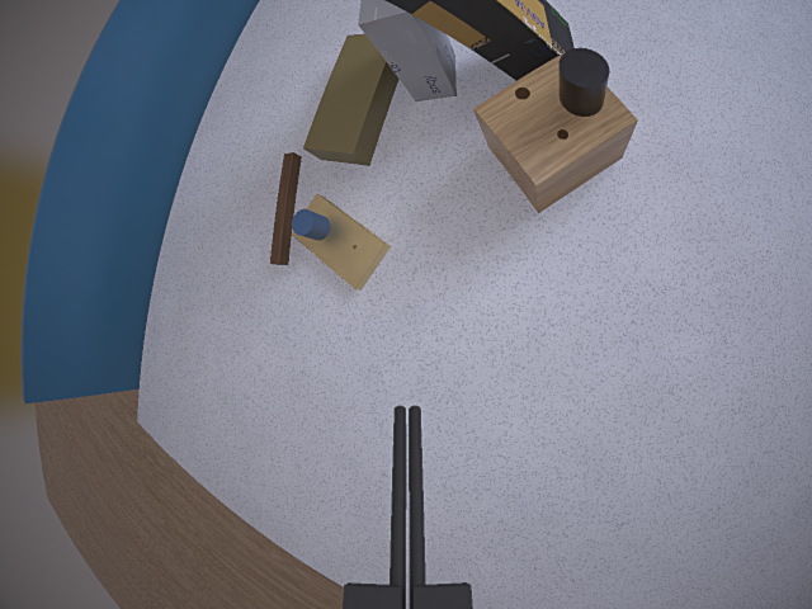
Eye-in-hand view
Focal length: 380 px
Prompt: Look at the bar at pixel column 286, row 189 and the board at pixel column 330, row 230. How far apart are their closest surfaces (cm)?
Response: 0.8 centimeters

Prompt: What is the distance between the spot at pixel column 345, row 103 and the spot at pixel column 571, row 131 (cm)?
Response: 20.2 centimeters

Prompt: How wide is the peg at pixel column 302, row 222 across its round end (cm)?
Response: 2.4 centimeters

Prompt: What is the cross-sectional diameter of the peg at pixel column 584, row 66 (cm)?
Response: 3.0 centimeters

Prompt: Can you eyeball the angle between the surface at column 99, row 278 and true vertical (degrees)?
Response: 0°

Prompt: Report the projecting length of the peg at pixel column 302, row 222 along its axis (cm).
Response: 2.7 centimeters

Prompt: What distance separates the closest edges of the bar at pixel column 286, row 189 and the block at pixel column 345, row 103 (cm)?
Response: 2.6 centimeters

